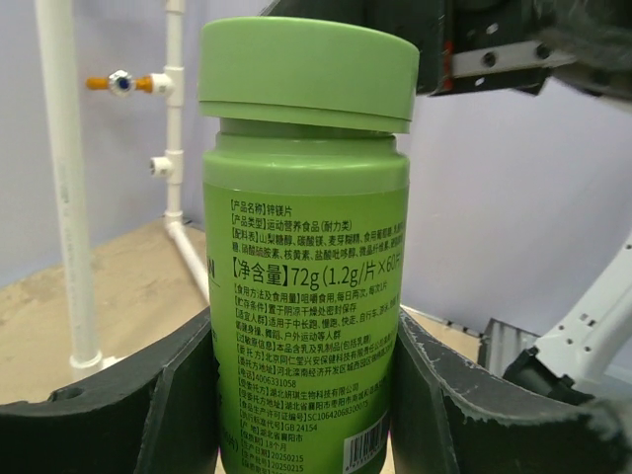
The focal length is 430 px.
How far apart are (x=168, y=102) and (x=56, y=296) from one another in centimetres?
37.2

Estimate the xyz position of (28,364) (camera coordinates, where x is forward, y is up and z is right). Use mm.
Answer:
(539, -160, -360)

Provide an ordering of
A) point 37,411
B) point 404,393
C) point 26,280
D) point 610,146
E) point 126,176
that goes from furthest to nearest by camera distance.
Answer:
point 126,176
point 26,280
point 610,146
point 404,393
point 37,411

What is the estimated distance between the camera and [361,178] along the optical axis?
0.274 ft

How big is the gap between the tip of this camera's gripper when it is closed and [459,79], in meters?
0.121

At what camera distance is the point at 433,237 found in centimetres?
78.2

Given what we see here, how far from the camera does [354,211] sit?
0.278 feet

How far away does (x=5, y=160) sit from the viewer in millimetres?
622

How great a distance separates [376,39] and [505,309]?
2.601ft

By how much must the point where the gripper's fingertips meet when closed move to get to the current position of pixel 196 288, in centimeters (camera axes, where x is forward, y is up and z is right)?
(58.8, -6.4, -20.2)

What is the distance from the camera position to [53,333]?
592 millimetres

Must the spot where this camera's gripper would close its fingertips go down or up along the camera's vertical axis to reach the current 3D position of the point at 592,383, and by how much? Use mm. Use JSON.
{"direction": "down", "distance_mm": 129}

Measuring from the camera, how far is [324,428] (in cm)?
9.6

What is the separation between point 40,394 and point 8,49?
0.451 metres

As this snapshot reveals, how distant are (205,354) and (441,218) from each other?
705mm

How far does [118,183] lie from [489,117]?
2.219 feet

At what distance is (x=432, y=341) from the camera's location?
10.5cm

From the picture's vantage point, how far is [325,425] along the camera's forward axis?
96mm

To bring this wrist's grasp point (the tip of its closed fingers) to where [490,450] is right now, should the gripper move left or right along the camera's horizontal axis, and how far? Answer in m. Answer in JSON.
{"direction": "right", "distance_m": 0.024}

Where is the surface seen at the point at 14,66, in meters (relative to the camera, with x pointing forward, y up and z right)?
(0.592, 0.233, -0.413)

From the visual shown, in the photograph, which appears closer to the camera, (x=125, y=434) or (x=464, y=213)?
(x=125, y=434)

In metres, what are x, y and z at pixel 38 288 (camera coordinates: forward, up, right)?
(0.670, -0.081, -0.431)

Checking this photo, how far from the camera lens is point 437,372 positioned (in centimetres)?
8.5

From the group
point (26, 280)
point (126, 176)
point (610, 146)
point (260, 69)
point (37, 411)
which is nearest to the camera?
point (37, 411)

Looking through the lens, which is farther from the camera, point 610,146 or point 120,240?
point 120,240

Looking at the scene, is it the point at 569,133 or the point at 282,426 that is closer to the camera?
the point at 282,426

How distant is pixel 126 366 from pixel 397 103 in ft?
0.254
